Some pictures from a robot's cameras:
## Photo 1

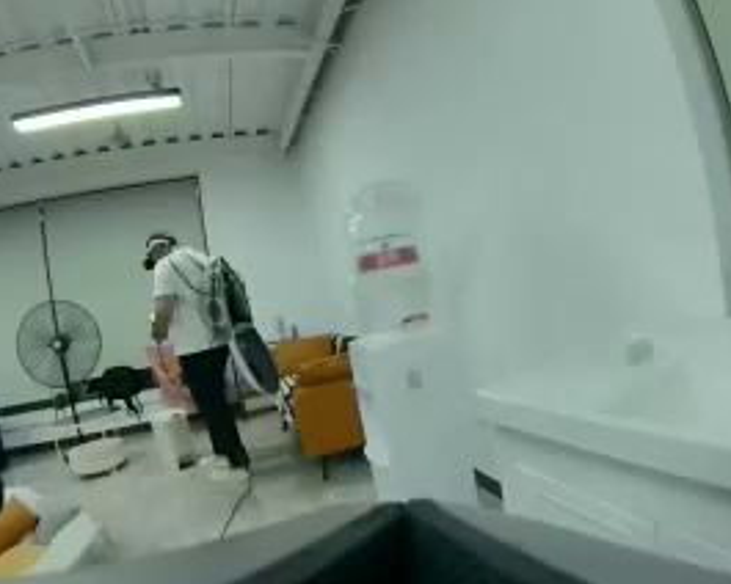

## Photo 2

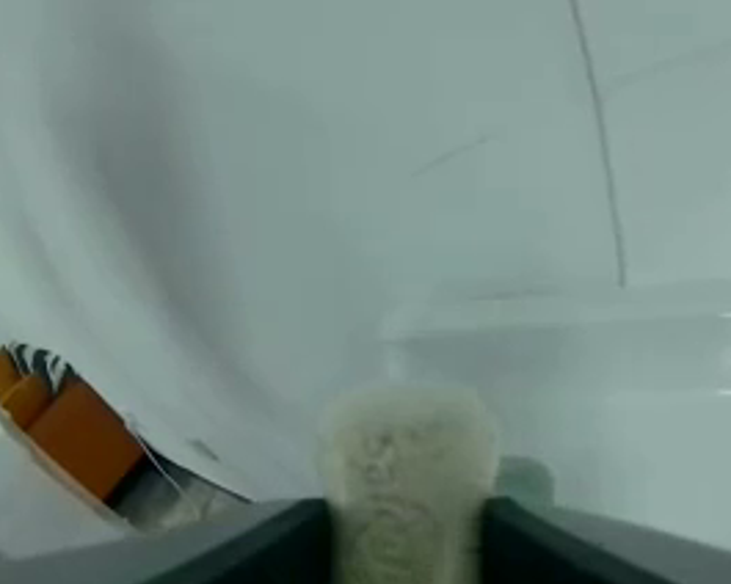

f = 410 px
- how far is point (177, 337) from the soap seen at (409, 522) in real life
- Around 0.57 m
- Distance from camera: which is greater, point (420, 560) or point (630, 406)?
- Point (630, 406)
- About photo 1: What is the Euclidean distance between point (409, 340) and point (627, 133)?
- Around 0.83 m
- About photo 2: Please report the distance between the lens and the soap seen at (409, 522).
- Around 0.10 m
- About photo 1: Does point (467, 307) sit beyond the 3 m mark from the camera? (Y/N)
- N
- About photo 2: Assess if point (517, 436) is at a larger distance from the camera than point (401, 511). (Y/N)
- Y
